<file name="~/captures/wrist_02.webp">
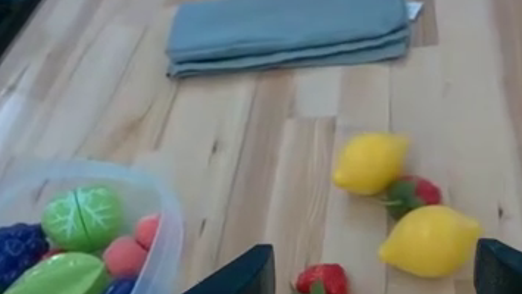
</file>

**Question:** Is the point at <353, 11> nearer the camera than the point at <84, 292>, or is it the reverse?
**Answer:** The point at <84, 292>

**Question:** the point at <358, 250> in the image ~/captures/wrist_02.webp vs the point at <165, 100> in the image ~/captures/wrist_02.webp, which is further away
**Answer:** The point at <165, 100> in the image ~/captures/wrist_02.webp

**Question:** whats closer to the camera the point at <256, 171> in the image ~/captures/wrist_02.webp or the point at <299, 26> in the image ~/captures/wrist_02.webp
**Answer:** The point at <256, 171> in the image ~/captures/wrist_02.webp

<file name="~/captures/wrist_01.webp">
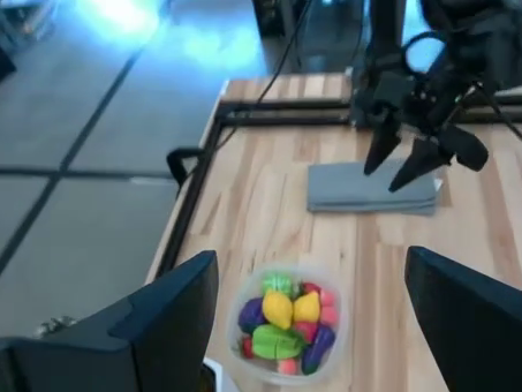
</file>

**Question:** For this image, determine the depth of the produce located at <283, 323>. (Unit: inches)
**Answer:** 20.6 in

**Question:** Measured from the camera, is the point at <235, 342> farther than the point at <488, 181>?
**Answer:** No

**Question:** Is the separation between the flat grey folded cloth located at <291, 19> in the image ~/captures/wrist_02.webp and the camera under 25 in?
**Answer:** Yes

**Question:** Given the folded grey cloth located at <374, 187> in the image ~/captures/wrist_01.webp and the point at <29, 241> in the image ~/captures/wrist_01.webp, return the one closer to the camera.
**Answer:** The folded grey cloth located at <374, 187> in the image ~/captures/wrist_01.webp

